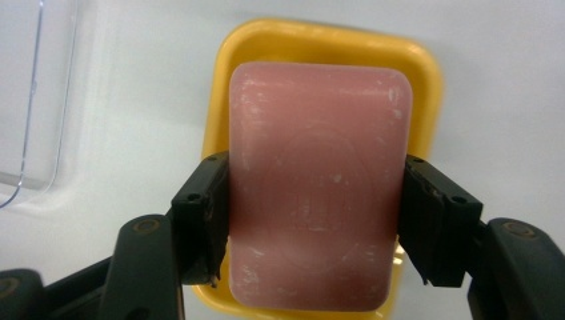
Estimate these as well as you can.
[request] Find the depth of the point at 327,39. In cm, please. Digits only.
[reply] 11.5
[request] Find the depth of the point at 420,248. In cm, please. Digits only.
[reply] 7.2
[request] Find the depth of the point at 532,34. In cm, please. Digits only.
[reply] 14.0
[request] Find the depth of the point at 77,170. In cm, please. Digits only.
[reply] 16.9
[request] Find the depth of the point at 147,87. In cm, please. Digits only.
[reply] 16.0
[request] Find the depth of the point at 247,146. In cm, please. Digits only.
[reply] 7.3
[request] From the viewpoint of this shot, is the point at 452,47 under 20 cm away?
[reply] Yes.
